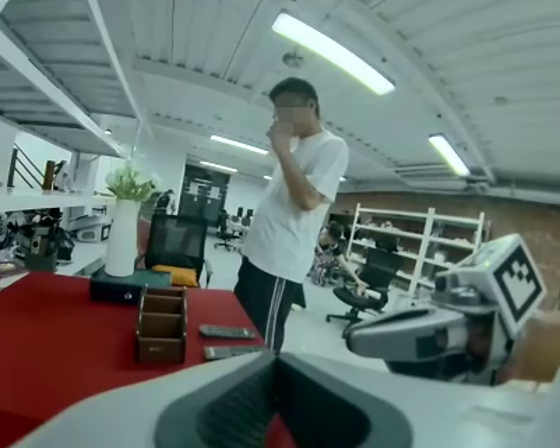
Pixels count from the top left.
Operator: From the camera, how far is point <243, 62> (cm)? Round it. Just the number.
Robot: 226
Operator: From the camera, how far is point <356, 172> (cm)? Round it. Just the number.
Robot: 523
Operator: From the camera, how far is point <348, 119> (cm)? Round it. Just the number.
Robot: 317
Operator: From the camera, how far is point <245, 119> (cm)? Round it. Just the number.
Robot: 383
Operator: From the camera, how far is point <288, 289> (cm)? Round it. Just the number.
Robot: 97
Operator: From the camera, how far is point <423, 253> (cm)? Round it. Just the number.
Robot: 364
